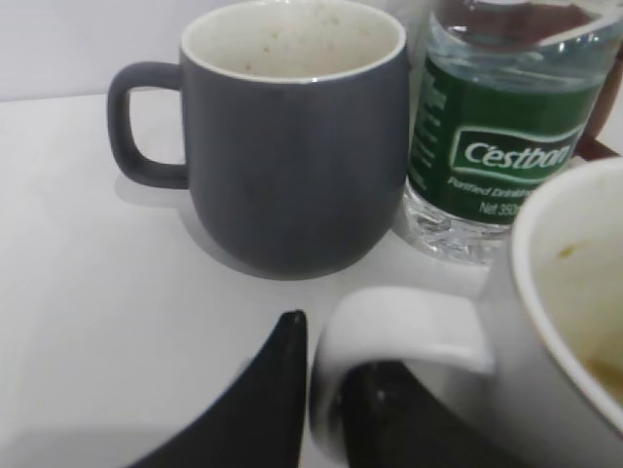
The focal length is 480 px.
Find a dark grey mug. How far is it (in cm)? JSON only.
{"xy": [293, 146], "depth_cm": 14.9}
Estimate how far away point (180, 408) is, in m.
0.151
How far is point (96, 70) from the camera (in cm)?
30.7
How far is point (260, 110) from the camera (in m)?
0.143
